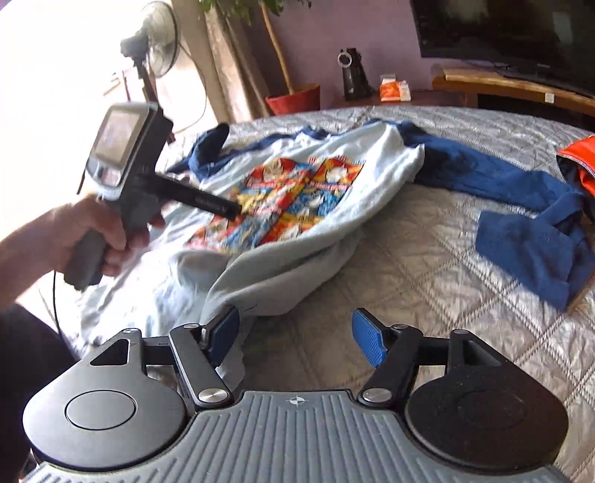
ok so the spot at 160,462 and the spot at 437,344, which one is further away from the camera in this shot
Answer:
spot at 437,344
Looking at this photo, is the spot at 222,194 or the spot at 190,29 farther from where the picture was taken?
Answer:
spot at 190,29
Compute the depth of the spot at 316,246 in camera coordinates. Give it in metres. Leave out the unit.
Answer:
0.219
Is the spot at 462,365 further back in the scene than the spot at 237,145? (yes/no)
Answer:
no
